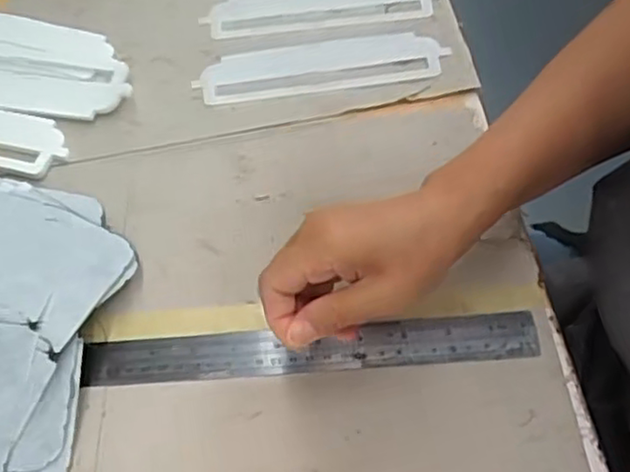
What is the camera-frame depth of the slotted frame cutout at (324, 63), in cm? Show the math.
Edge pixels: (198, 81), (448, 52)
Physical size across the line of sight ≈ 19.4 cm
Apparent size = √((448 − 198)² + (81 − 52)²) = 252 px
Focal length ≈ 680 px
Distance = focal length × physical size / apparent size = 680 × 19.4 / 252 = 52.3 cm
